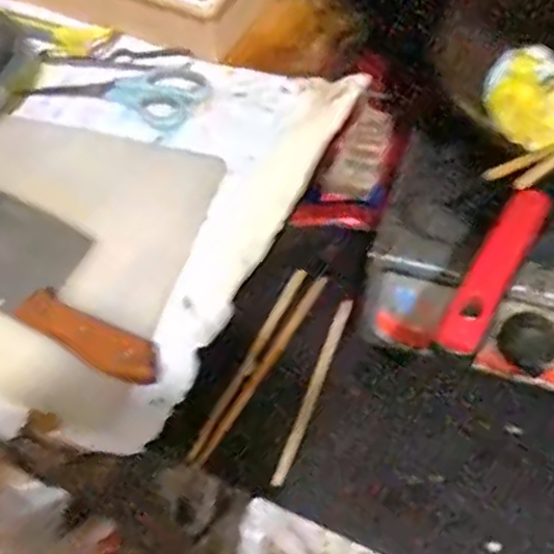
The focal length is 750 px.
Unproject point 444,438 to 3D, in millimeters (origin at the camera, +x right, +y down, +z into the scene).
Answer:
(144, 138, 646)

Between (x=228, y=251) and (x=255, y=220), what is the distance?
37mm

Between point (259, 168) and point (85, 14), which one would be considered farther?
point (85, 14)

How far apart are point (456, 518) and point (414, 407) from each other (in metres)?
0.10

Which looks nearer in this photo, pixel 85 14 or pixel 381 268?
pixel 381 268

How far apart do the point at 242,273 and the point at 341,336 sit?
12.8cm

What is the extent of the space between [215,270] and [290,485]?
19.9cm

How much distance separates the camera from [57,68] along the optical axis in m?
0.74

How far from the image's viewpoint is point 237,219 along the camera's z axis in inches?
25.74

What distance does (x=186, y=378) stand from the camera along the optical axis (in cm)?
59.4

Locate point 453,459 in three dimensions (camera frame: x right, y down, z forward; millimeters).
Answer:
(151, 156, 640)

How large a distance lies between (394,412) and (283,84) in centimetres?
31.5

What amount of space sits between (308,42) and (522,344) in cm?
36.7

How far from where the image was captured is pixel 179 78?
0.72 metres

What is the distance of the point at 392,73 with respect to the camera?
0.77 m

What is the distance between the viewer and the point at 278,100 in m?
0.69

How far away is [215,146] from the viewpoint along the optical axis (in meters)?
0.68

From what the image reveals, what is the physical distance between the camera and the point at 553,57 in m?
0.69

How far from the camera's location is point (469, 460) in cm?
63.8

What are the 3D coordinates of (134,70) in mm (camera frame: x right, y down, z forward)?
(-140, -204, 747)
